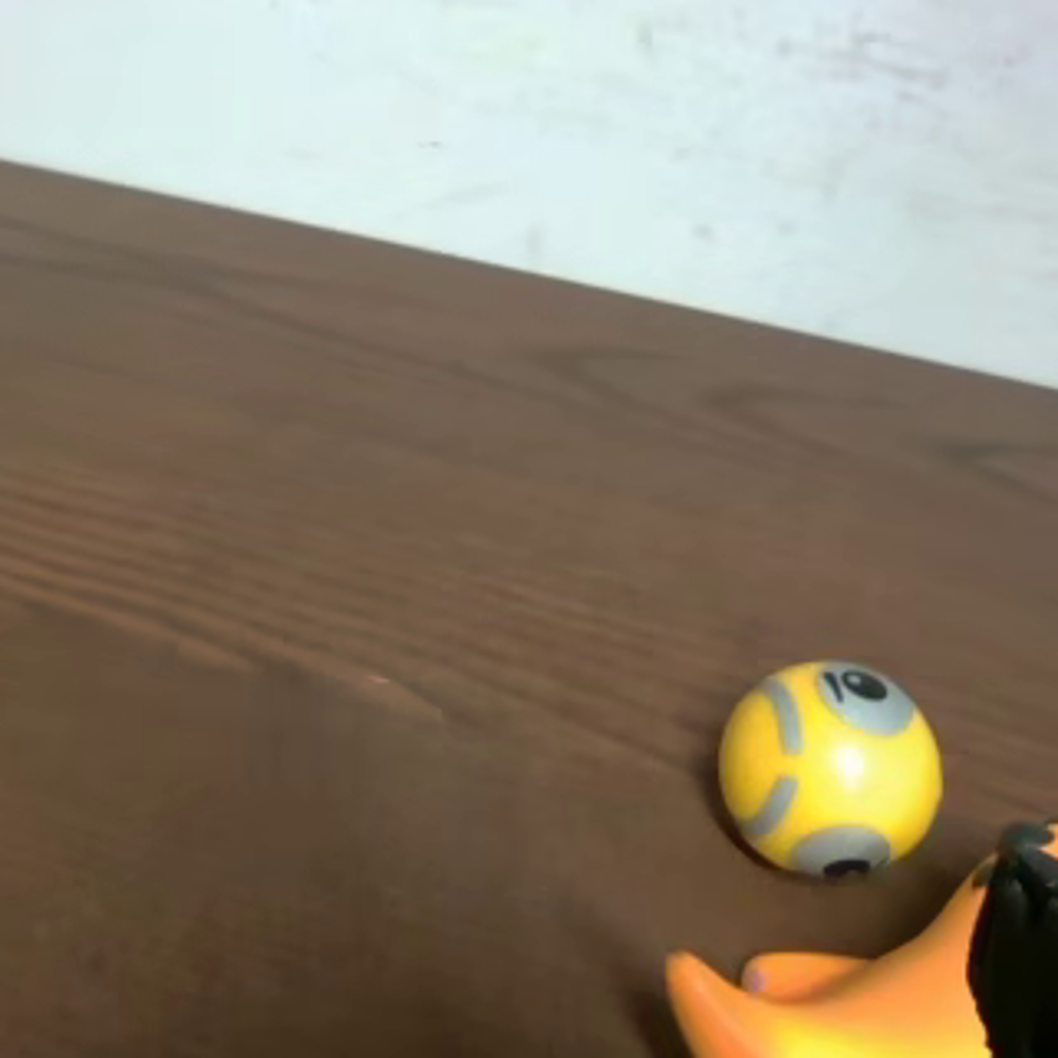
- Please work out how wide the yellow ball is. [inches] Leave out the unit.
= 2.2
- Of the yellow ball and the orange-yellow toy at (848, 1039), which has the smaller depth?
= orange-yellow toy
